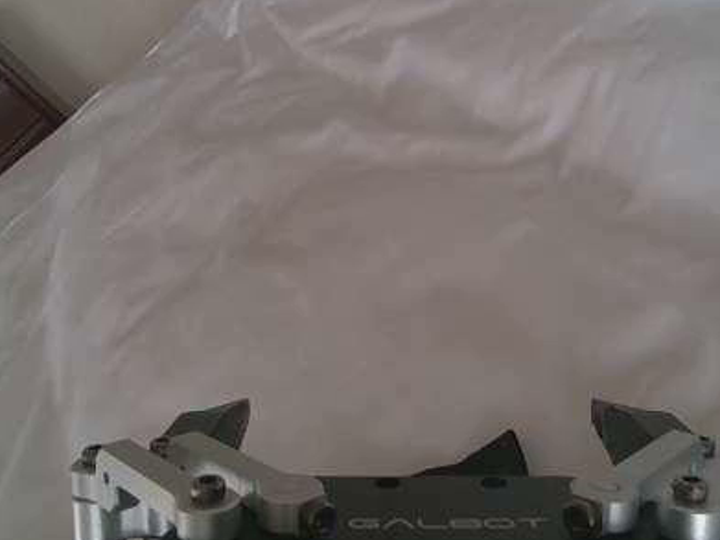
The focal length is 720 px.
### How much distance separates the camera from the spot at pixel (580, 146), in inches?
12.2 in

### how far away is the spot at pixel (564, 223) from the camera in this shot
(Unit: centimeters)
28.8 cm

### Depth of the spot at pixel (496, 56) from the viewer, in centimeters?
39.6 cm

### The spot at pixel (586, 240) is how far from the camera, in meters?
0.275 m

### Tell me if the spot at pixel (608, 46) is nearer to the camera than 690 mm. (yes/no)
yes

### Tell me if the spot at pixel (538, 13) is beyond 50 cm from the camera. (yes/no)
no

